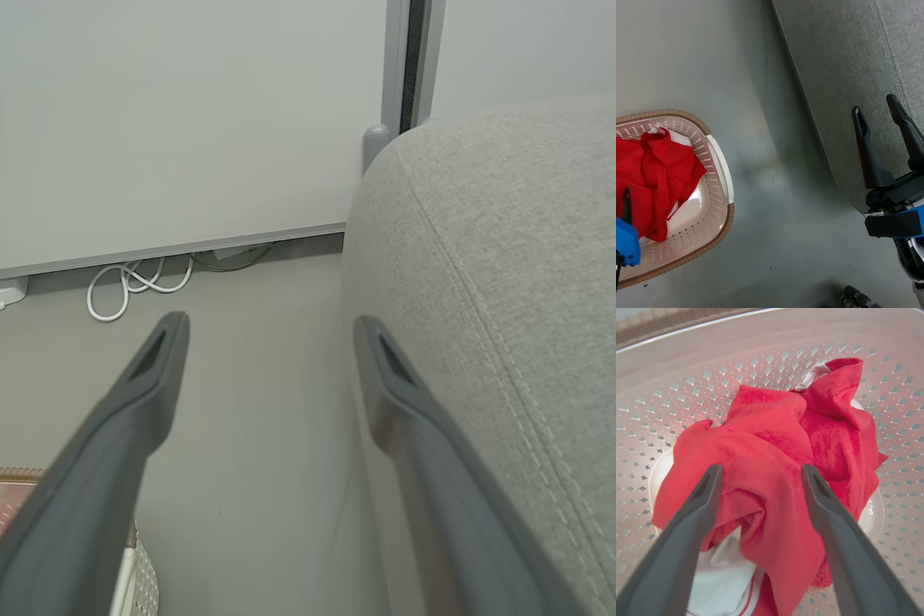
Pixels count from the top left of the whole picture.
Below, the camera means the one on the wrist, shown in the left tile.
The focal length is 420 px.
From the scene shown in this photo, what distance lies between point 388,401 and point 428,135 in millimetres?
320

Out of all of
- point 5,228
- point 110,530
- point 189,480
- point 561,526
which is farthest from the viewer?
point 5,228

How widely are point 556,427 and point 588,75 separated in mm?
660

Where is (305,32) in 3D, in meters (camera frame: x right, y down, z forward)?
(-0.004, -0.349, 0.522)

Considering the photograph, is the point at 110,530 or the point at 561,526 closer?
the point at 110,530

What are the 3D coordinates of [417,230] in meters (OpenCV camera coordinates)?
(0.069, -0.049, 0.270)

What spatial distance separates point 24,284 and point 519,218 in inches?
33.25

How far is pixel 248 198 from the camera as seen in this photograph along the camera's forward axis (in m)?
0.67

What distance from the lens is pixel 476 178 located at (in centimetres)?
27.0

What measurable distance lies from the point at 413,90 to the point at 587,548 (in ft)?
2.00

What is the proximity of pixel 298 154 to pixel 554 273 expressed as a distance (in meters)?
0.50

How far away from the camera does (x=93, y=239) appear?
681mm

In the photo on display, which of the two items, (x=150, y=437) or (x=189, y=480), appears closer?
(x=150, y=437)

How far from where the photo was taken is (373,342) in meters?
0.09

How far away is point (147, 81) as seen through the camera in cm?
53.1

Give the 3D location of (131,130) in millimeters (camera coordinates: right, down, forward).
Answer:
(-250, -252, 570)

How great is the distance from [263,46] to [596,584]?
59.4cm

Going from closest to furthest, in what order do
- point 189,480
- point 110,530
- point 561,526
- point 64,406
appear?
point 110,530 → point 561,526 → point 189,480 → point 64,406

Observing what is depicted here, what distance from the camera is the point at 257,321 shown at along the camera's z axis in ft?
2.23

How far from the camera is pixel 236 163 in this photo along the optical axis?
62.4cm

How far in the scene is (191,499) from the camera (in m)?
0.47

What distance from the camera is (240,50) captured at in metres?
0.52

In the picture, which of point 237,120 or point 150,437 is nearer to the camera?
point 150,437
